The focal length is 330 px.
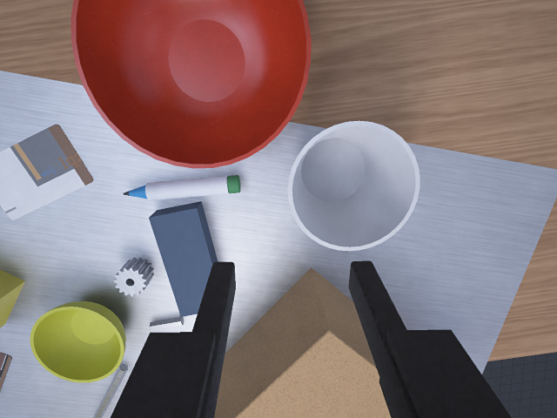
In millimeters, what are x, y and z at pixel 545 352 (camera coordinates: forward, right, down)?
(362, 291, 156)

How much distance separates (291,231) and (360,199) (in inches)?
2.74

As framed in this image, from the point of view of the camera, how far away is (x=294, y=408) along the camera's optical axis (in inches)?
9.74

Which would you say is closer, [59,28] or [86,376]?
[59,28]

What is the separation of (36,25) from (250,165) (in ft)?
0.635

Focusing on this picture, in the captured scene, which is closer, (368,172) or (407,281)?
(368,172)

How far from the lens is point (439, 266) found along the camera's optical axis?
326 mm

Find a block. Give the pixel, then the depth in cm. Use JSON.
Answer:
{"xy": [184, 252], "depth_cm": 28.8}

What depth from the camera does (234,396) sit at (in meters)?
0.270

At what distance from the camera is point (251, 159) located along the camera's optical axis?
28.9 centimetres

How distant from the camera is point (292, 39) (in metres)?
0.234

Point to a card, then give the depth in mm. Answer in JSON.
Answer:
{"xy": [40, 171], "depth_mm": 285}

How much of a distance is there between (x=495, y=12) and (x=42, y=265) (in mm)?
448

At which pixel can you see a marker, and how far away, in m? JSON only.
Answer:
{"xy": [187, 188], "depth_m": 0.279}

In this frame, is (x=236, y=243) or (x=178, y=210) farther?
(x=236, y=243)

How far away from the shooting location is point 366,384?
24.3 cm

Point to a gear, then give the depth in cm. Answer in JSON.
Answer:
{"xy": [134, 276], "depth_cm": 29.2}

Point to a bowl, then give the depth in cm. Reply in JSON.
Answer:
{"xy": [193, 73], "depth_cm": 26.4}

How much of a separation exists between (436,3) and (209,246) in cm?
27.1

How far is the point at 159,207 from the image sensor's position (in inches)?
11.75

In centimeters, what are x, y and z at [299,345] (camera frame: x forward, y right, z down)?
(24.5, 1.6, 10.1)

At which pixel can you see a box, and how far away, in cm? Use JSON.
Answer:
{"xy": [303, 360], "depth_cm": 23.5}

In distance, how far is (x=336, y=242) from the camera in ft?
0.777
